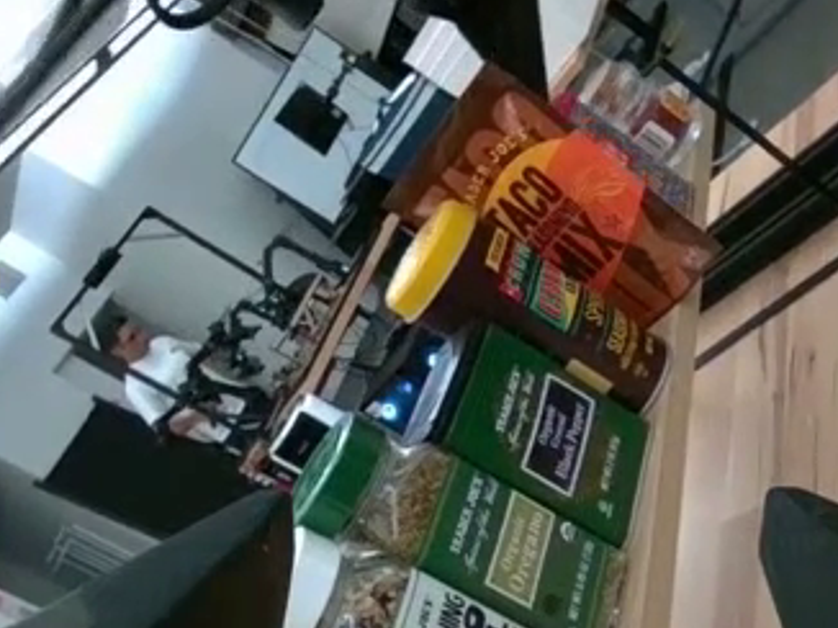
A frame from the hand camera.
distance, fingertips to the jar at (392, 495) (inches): 6
